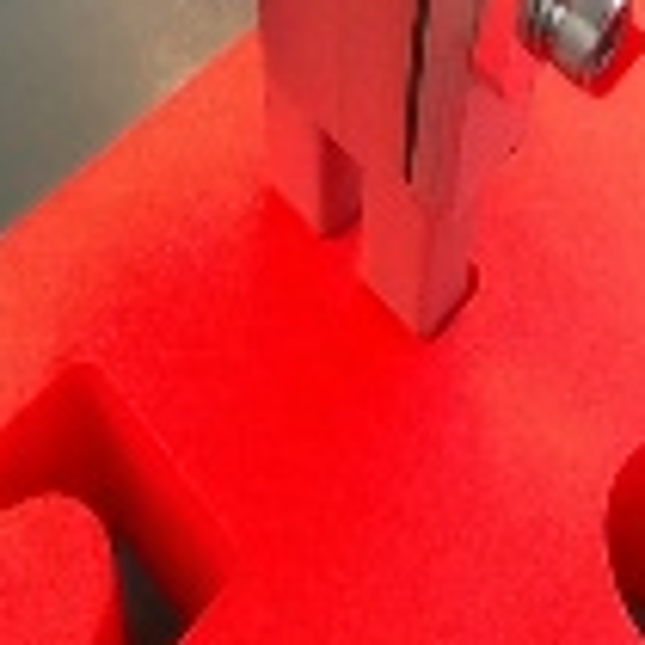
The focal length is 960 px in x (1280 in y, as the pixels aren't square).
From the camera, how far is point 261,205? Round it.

About 19 cm from the camera.

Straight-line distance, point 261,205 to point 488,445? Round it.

About 6 cm.

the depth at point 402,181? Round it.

About 16 cm.

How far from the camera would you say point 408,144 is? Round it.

15 cm, roughly.

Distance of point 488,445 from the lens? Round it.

It's 18 cm away.

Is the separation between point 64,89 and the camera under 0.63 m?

Yep

